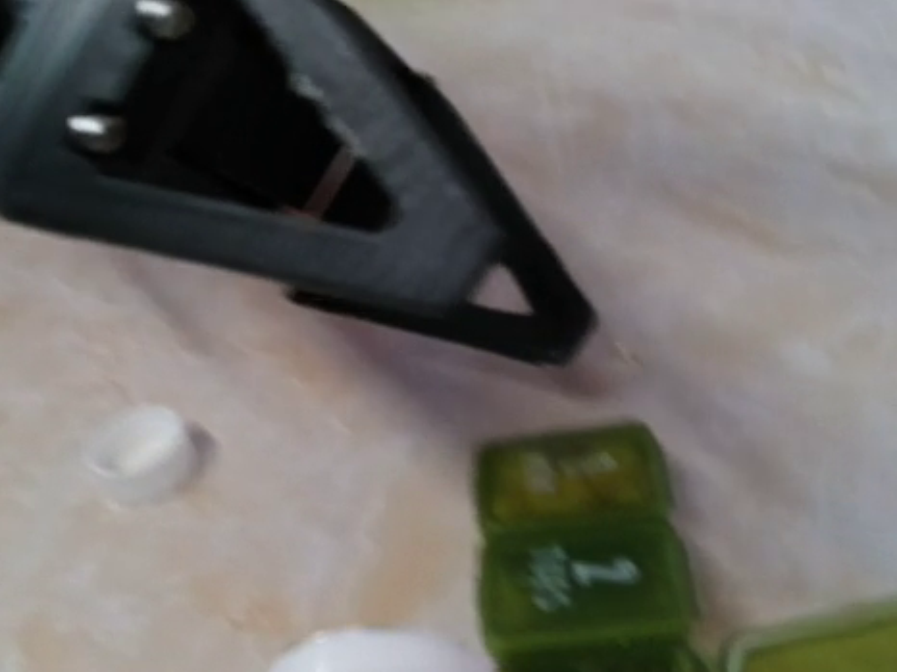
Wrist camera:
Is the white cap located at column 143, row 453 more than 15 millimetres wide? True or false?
true
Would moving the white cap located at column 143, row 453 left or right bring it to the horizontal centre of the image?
right
